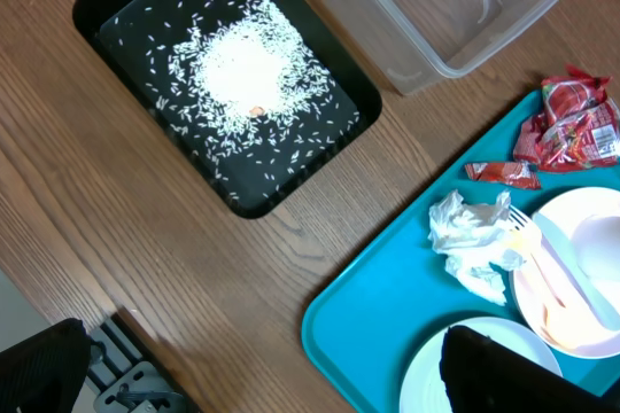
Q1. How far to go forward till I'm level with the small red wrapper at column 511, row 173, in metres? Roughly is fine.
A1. 0.30m

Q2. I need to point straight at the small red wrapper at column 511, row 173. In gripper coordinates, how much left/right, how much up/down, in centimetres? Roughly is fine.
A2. right 26cm, then down 7cm

